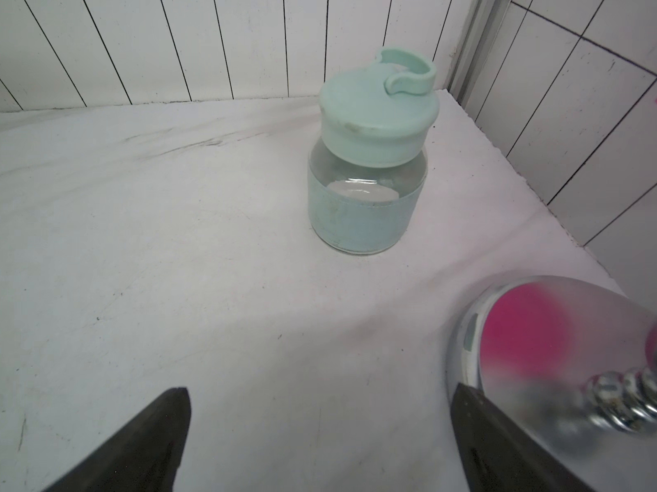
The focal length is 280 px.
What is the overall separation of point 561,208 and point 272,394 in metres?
0.334

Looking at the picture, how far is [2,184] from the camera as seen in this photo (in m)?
0.245

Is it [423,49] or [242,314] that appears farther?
[423,49]

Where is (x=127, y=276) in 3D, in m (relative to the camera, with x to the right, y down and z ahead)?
(-0.146, 0.021, 0.196)

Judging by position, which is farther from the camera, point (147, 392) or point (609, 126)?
point (609, 126)

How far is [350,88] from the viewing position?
0.159m

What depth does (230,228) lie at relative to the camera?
0.750ft

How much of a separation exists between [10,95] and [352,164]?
456 mm

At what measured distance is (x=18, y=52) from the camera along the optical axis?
0.303 m

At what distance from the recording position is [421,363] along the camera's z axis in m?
0.173

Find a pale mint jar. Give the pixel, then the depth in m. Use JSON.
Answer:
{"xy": [371, 171], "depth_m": 0.165}

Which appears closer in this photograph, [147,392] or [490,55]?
[147,392]

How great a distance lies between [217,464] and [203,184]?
208 millimetres

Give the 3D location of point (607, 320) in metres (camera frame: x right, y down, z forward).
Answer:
(0.166, 0.042, 0.170)

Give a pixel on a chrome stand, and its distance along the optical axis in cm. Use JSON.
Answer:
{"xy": [553, 340], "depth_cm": 16.2}

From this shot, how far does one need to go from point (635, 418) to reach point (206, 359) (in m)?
0.212

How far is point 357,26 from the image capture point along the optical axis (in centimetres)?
35.3

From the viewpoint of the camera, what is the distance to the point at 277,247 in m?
0.220

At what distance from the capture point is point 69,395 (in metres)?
0.149
